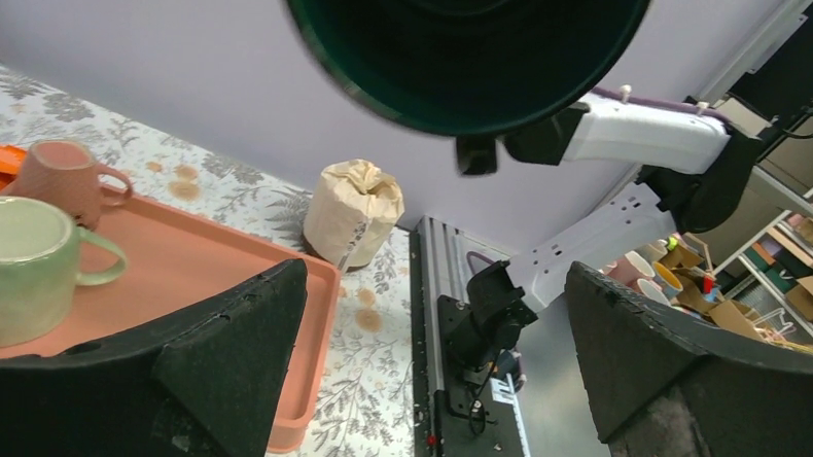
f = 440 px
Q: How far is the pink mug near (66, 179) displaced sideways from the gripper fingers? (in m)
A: 0.336 left
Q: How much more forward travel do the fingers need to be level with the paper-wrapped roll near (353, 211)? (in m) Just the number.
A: 0.289
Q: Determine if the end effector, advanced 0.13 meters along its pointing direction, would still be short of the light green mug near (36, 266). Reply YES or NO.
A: NO
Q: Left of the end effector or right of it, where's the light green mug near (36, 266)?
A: left
